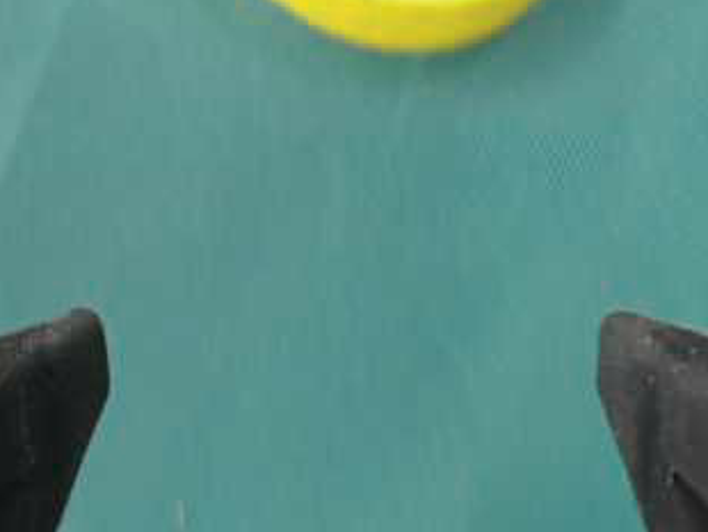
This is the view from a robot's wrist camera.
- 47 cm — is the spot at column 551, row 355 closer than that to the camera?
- Yes
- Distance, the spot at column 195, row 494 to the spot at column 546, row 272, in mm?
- 79 mm
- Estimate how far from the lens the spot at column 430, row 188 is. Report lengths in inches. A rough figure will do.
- 11 in
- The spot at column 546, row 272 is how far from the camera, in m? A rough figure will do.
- 0.28 m
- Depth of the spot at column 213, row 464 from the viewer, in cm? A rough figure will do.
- 26 cm
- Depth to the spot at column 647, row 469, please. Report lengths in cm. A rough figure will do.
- 14 cm
